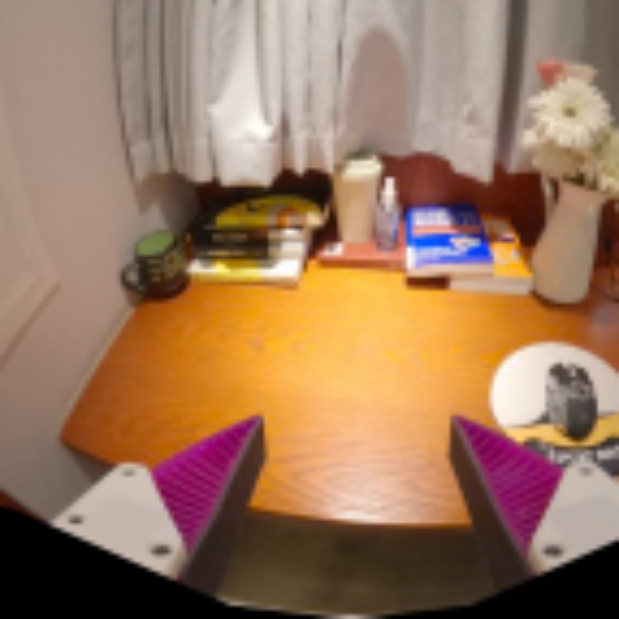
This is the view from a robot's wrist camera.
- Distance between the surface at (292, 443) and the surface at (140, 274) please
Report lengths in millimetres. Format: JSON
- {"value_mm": 405}
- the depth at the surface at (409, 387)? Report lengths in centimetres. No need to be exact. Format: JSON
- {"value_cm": 48}
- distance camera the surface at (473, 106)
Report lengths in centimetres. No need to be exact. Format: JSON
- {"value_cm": 46}
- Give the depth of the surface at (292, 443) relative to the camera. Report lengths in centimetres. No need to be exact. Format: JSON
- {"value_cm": 44}
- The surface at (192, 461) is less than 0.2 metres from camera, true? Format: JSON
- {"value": true}
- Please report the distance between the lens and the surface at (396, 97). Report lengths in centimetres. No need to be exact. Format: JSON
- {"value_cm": 54}
